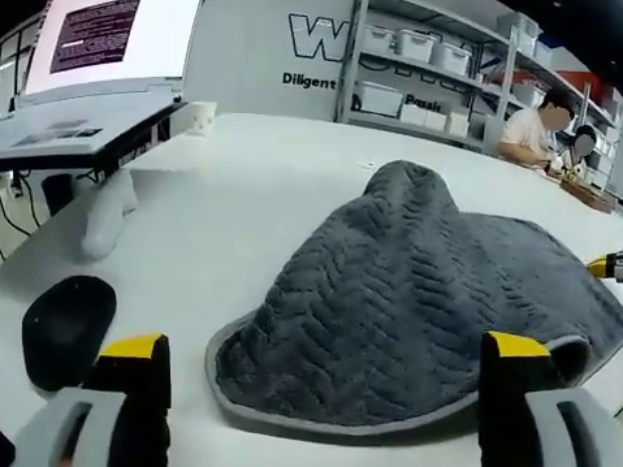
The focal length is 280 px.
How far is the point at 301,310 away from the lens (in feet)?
0.621

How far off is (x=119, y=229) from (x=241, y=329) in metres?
0.181

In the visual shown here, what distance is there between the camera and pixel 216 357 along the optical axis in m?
0.144

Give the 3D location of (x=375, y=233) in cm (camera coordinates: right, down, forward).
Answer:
(6.9, 0.0, 29.5)

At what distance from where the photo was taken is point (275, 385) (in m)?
0.142

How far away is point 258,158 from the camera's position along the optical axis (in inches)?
20.11

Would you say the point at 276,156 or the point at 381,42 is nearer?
the point at 276,156

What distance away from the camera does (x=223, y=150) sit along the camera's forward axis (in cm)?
53.4

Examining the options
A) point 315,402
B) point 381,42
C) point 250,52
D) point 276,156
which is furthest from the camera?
point 250,52

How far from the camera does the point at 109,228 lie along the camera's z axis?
0.215 metres

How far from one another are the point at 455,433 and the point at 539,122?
5.889 ft

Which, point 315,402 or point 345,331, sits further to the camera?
point 345,331

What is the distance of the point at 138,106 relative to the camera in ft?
0.737

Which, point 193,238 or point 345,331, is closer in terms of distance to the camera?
point 345,331

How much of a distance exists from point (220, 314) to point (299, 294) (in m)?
0.061

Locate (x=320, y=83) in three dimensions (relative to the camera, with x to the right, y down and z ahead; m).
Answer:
(0.081, -1.487, 2.454)

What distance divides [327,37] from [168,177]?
2617 mm

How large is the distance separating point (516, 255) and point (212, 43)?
9.368ft

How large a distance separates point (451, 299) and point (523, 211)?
453 millimetres

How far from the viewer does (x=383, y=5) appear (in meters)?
1.818

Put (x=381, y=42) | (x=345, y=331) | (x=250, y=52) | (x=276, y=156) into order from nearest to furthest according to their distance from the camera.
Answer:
(x=345, y=331), (x=276, y=156), (x=381, y=42), (x=250, y=52)

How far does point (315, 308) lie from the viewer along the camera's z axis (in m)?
0.196

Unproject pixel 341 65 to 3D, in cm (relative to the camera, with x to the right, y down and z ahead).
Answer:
(28.6, -166.4, 236.0)
